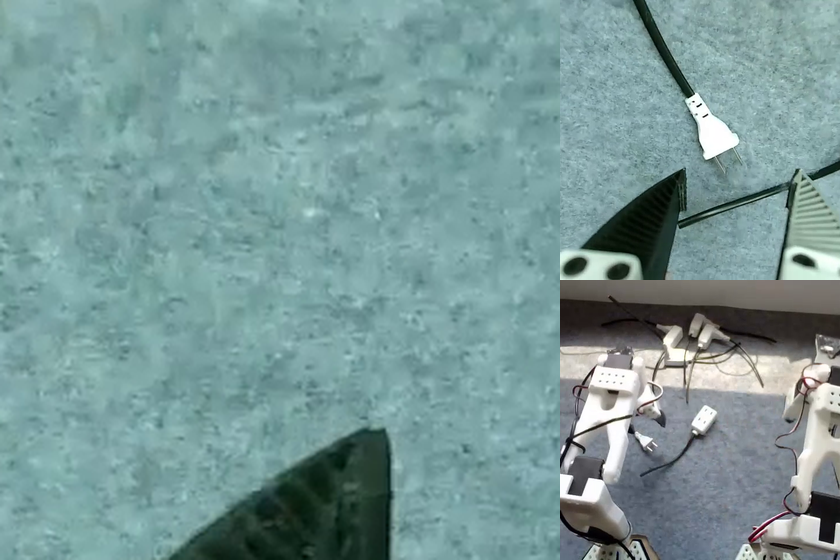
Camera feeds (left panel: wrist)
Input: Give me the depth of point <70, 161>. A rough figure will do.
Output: Roughly 23cm.
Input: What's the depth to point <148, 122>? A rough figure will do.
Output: Roughly 22cm.
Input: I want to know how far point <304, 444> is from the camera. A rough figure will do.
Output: Roughly 23cm.
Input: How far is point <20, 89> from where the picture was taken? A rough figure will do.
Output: Roughly 23cm.
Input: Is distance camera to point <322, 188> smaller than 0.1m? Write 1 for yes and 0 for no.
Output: 0
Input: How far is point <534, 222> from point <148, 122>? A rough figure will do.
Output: Roughly 8cm.
